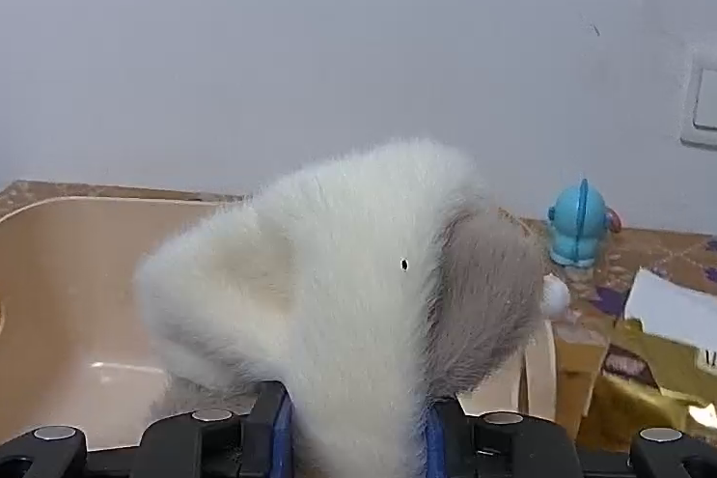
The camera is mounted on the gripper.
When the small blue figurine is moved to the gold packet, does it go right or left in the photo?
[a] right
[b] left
a
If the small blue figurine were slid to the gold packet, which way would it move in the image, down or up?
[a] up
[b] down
b
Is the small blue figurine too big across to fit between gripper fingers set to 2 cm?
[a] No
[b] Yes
b
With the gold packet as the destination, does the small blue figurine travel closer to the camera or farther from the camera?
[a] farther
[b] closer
b
